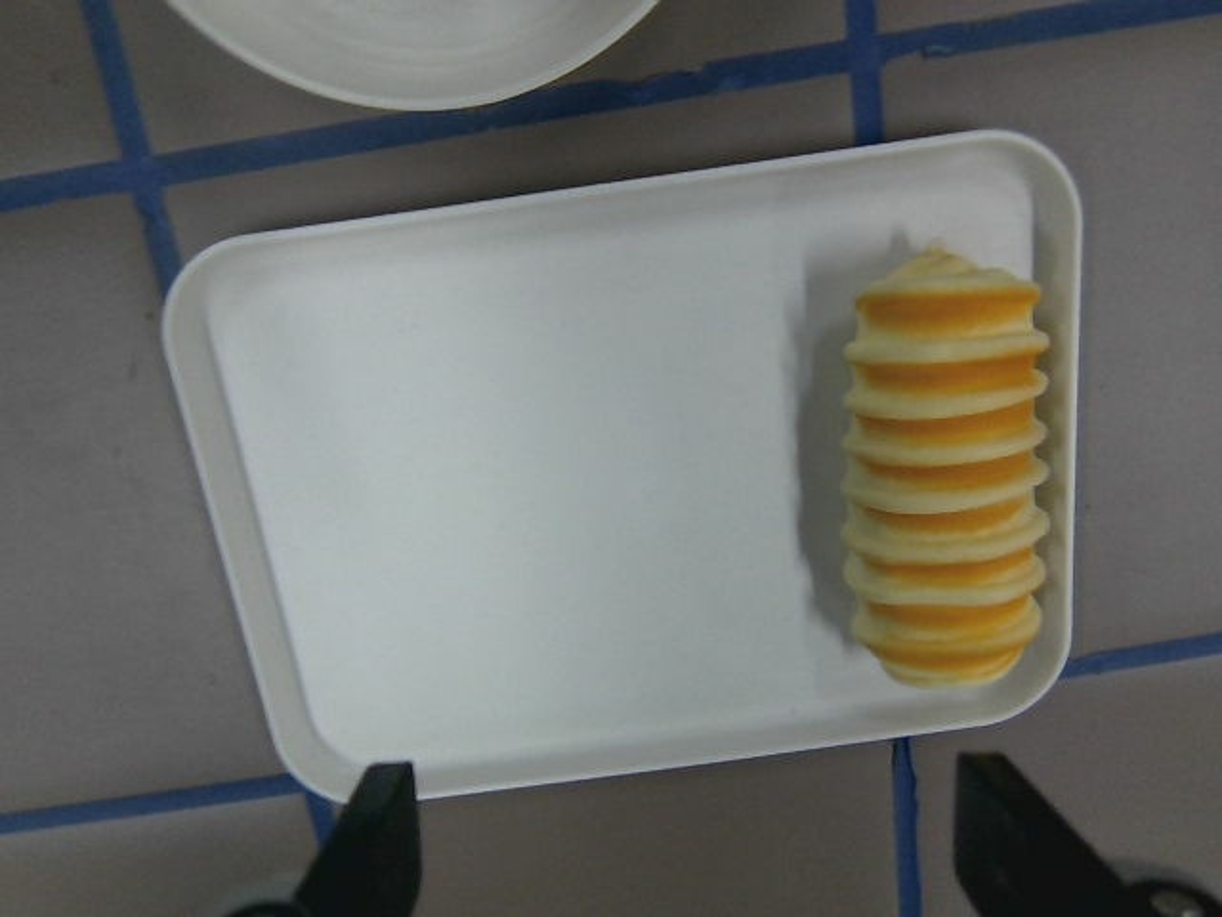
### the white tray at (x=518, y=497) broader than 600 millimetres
no

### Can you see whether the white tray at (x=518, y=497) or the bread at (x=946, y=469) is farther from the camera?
The farther one is the white tray.

